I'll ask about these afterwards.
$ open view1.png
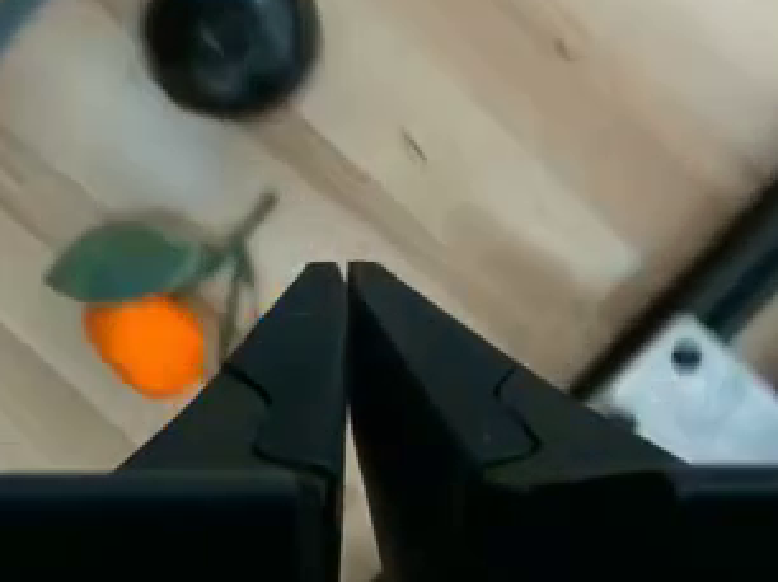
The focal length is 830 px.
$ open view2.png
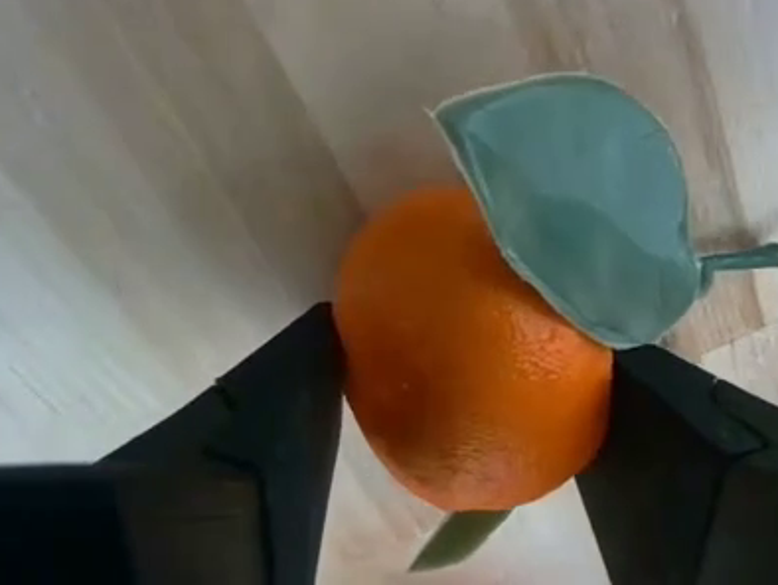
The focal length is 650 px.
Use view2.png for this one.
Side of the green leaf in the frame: right.
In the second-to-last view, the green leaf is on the left.
